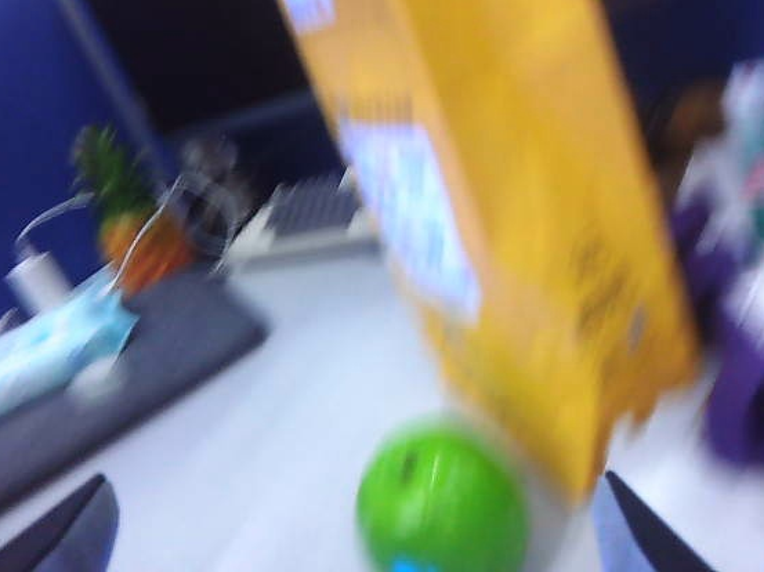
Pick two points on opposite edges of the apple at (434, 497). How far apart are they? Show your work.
True size ~ 7.8 cm
Edge pixels: (357, 497), (522, 497)
Size in pixels = 522 - 357 = 165 px
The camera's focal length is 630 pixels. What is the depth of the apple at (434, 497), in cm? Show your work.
Distance = focal length * true size / size in pixels = 630 * 7.8 / 165 = 29.8 cm
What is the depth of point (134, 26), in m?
0.725
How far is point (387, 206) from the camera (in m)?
0.348
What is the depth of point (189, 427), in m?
0.530
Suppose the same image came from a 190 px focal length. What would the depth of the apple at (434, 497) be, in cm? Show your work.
Distance = focal length * true size / size in pixels = 190 * 7.8 / 165 = 9.0 cm
